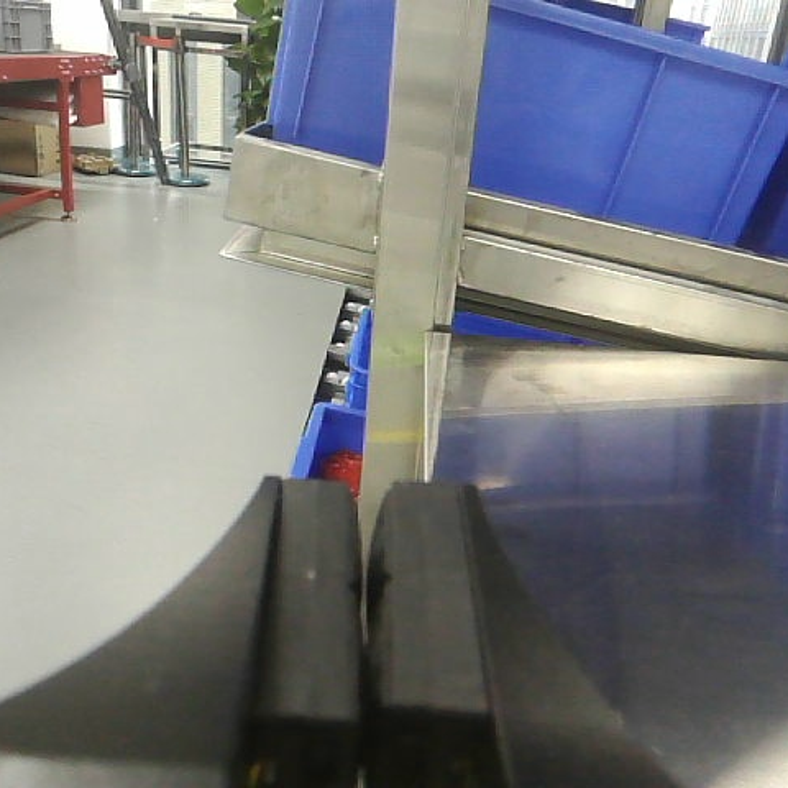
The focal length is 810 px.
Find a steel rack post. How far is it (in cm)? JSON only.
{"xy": [421, 247], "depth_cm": 61.4}
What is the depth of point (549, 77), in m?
0.70
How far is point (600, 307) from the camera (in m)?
0.64
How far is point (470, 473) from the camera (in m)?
0.42
